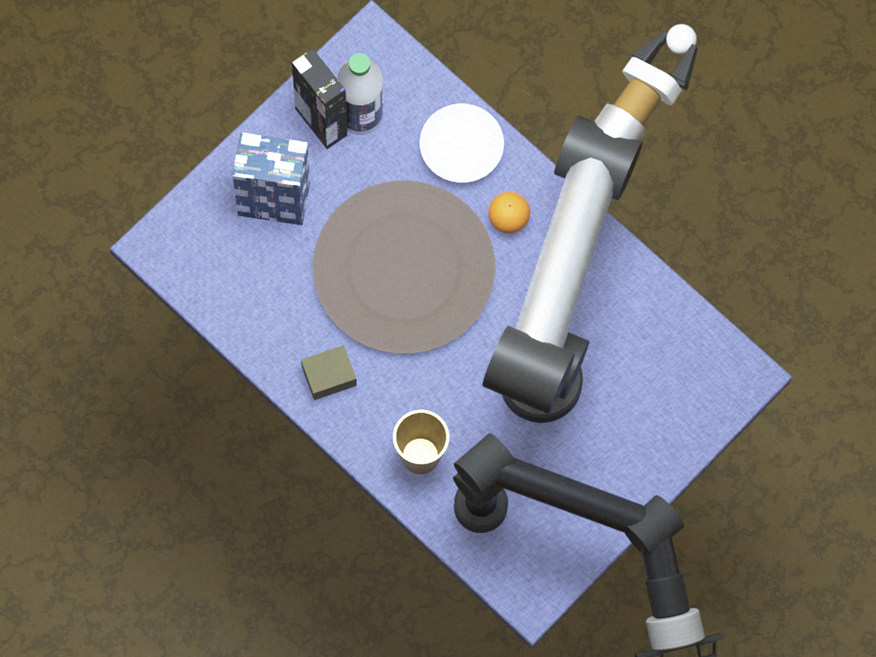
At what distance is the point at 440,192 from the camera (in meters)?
4.76

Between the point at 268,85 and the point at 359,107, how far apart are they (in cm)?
111.2

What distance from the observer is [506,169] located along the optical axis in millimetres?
4785

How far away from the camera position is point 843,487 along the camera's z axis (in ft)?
18.28

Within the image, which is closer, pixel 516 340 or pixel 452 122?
pixel 516 340

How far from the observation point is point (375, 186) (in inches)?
187.33

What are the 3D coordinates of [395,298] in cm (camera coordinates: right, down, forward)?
(-6.2, -4.4, 471.8)

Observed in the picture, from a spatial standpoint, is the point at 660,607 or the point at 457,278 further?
the point at 457,278

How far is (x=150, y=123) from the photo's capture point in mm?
5754

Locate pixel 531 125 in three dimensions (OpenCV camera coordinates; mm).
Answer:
(168, -364, 5764)

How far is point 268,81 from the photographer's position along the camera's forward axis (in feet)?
18.97

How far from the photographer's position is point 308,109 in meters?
4.73

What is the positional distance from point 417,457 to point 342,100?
526mm

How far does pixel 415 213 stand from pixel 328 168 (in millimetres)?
147

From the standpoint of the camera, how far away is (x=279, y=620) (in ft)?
18.00

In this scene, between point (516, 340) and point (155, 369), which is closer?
point (516, 340)

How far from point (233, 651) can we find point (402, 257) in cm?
102.4
